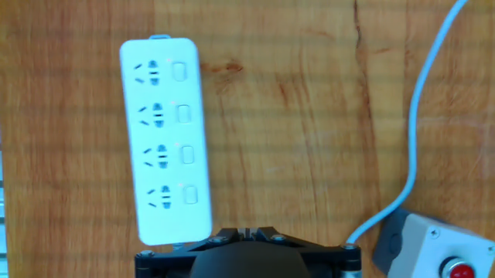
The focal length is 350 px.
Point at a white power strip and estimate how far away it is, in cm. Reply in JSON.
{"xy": [158, 61], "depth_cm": 34.7}
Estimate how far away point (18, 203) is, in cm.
37.6
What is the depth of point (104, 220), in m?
0.39
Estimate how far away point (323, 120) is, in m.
0.39
